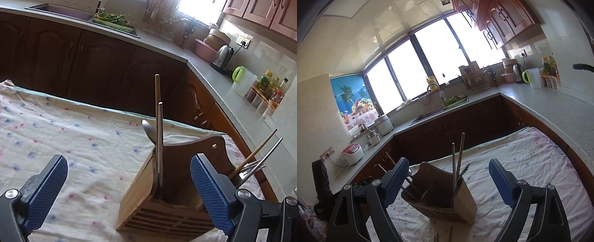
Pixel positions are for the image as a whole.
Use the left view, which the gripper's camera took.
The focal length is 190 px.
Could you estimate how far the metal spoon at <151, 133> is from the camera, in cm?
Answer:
22
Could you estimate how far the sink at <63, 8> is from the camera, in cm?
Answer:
119
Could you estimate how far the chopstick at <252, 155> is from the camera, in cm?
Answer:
25
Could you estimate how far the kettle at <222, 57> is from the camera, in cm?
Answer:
130
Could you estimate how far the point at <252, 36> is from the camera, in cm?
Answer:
132
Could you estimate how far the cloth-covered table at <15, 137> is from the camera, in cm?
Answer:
29
